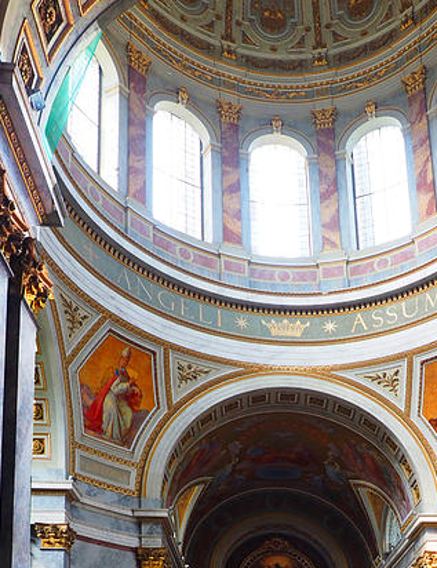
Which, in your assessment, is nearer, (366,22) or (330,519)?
(366,22)

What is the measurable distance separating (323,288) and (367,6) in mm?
7556

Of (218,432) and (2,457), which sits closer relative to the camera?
(2,457)

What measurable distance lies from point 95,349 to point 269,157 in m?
8.44

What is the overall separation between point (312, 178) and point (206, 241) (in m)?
3.59

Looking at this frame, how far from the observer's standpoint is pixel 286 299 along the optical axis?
83.2 ft

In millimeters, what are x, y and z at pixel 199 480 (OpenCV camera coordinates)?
(-485, 5167, 29162)

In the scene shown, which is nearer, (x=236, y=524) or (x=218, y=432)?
(x=218, y=432)

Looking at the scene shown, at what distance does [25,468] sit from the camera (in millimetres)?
11316

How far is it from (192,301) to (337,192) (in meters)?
5.21

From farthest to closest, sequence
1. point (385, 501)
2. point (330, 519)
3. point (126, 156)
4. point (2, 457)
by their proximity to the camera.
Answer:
point (330, 519)
point (385, 501)
point (126, 156)
point (2, 457)

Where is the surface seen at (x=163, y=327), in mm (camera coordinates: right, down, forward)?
(-1161, 912, 23350)

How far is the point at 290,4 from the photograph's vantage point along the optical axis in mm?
27886

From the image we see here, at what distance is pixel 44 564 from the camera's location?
19954 mm

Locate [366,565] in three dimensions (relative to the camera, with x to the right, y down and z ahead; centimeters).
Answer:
(462, 876, 3417)

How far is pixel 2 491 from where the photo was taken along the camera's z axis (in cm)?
1059

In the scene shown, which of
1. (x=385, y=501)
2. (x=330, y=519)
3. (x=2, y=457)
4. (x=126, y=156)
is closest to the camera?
(x=2, y=457)

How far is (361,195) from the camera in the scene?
2703 cm

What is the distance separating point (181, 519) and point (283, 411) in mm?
5252

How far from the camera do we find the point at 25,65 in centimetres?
1201

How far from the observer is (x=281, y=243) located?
1055 inches

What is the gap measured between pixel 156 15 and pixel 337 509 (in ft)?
52.9

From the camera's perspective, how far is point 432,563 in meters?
23.3
